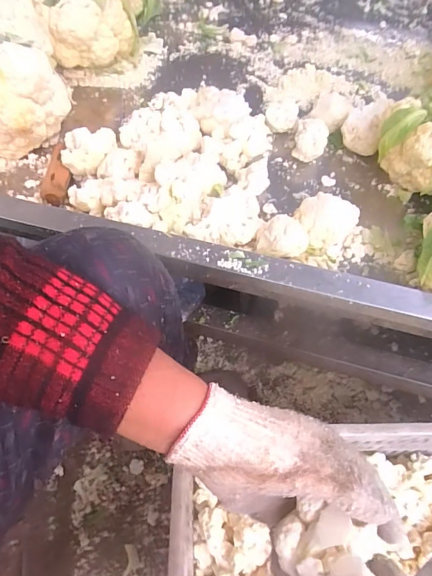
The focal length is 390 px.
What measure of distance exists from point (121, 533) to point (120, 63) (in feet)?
2.65

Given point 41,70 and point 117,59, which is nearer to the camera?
point 41,70

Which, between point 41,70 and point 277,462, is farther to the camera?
point 41,70

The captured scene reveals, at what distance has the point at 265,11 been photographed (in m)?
0.83

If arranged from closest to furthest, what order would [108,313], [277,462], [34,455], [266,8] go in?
[277,462], [108,313], [34,455], [266,8]

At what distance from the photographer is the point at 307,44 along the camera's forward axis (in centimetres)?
75.7

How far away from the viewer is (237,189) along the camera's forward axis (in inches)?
20.22

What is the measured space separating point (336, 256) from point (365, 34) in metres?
0.57

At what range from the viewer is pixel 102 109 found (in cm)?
66.5

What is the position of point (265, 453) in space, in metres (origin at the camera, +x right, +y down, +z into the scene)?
(0.032, 0.107, 0.253)

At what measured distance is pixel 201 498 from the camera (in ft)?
1.90

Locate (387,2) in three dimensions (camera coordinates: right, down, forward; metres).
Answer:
(0.375, -0.625, 0.860)

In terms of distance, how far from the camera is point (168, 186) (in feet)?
1.63

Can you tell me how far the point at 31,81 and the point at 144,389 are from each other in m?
0.44

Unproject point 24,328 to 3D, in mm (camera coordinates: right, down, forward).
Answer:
(-129, 27, 264)

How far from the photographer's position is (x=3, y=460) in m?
0.34

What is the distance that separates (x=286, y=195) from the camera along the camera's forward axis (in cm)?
55.5

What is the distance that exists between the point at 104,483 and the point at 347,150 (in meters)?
0.69

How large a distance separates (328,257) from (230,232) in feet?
0.41

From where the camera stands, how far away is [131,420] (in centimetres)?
27.8

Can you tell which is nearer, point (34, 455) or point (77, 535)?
point (34, 455)

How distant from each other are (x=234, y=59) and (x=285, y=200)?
0.36m

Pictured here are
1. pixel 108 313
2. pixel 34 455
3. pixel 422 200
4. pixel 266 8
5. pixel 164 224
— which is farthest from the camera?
pixel 266 8
